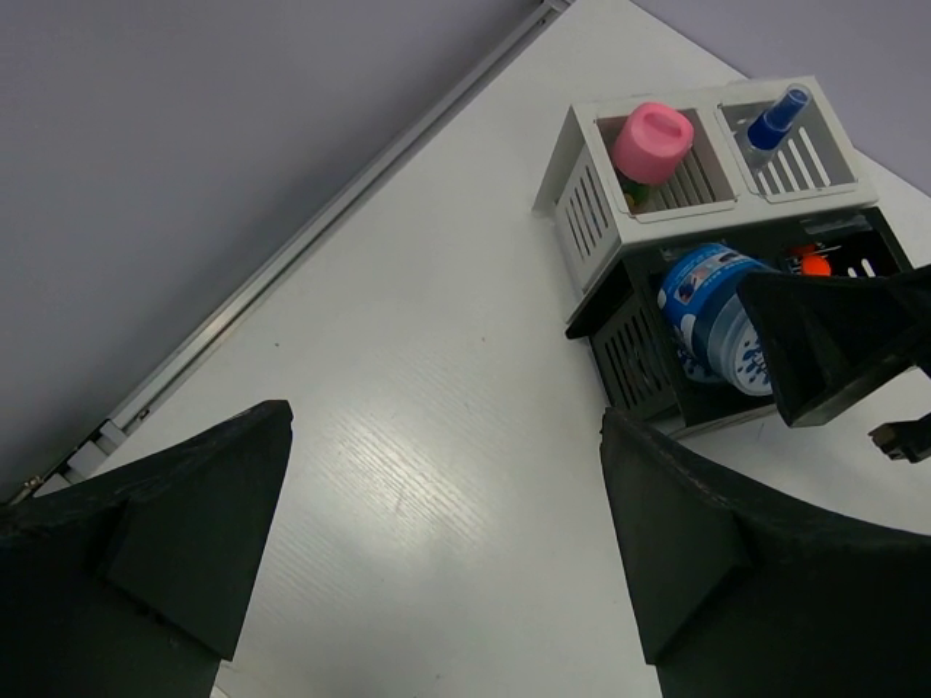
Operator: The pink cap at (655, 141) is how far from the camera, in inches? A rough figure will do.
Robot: Estimated at 14 inches.
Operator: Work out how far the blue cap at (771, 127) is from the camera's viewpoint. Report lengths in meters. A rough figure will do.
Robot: It's 0.38 meters away.
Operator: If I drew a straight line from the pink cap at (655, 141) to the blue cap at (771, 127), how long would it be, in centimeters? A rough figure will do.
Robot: Just about 10 centimeters.
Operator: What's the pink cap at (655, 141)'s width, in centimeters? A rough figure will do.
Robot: Somewhere near 4 centimeters.
